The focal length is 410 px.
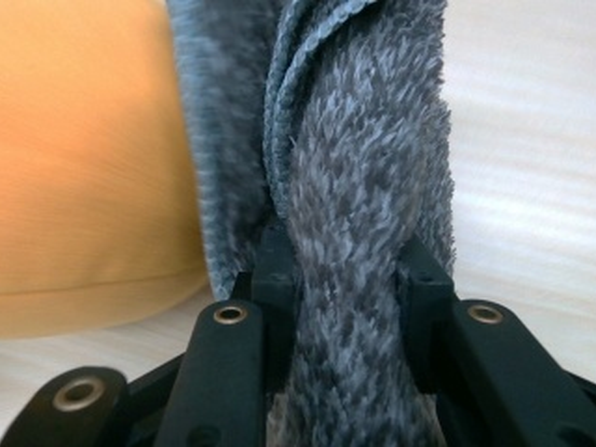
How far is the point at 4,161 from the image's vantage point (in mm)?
94

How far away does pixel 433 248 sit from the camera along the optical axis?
0.100 metres

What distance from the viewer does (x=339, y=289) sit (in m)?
0.073

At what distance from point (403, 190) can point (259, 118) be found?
36mm

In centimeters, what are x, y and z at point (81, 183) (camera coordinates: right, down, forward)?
(-5.4, -1.0, 10.1)

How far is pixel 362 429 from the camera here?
0.213ft

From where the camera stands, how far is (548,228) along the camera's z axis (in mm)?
170

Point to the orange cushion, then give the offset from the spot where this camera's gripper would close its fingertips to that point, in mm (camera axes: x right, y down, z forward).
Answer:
(36, 168), offset (-72, -20, -16)

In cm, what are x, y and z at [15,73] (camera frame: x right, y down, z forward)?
(-6.5, -3.5, 9.3)

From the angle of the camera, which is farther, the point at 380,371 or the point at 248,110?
the point at 248,110

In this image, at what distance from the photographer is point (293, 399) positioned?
0.072 m

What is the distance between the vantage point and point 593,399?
0.208ft

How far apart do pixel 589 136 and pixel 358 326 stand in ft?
0.597

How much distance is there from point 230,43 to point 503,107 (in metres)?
0.158

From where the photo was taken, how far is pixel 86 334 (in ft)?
0.512

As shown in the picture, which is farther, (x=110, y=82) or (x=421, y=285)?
(x=110, y=82)

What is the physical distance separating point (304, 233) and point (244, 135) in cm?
2.8
